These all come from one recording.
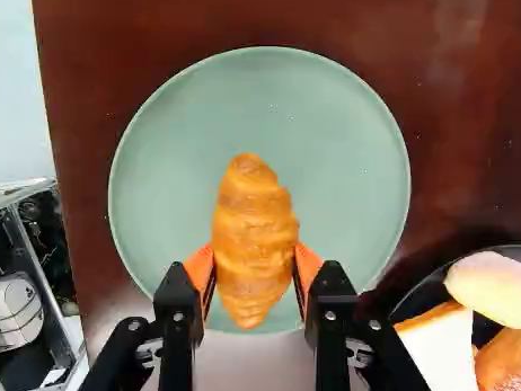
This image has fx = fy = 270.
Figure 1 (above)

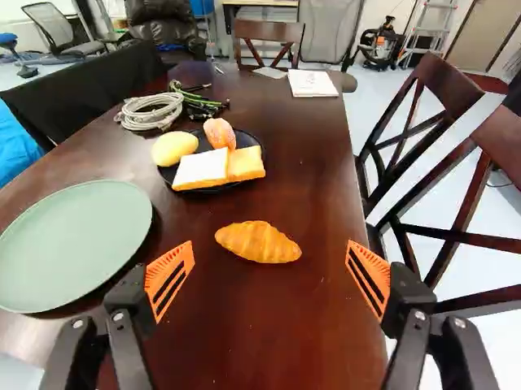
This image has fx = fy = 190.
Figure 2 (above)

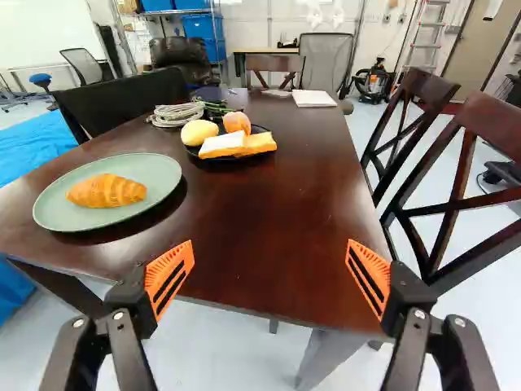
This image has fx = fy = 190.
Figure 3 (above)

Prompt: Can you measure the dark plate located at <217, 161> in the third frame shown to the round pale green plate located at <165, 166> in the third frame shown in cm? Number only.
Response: 11.3

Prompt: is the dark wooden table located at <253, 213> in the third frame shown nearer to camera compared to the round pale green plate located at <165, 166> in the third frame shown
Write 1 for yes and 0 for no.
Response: 1

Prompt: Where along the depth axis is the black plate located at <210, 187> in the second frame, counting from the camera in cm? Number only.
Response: 40.4

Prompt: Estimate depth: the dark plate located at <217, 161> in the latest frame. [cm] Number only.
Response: 47.0

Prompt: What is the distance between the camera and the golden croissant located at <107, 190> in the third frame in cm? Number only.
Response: 32.7

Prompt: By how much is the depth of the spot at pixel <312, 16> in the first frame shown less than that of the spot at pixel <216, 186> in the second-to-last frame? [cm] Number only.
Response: 20.4

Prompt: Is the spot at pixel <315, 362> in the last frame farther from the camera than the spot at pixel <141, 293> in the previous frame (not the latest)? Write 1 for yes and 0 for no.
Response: 1

